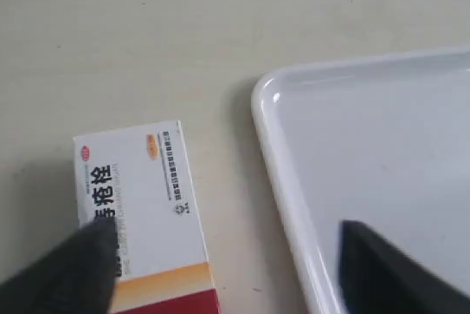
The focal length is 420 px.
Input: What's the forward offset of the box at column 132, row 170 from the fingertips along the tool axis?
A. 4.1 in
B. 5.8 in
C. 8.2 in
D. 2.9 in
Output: A
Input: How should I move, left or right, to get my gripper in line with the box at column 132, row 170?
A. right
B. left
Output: B
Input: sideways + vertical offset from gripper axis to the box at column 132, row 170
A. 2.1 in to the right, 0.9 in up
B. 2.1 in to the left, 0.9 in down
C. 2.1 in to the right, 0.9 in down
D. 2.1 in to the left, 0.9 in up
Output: B
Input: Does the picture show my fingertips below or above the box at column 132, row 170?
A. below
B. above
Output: A
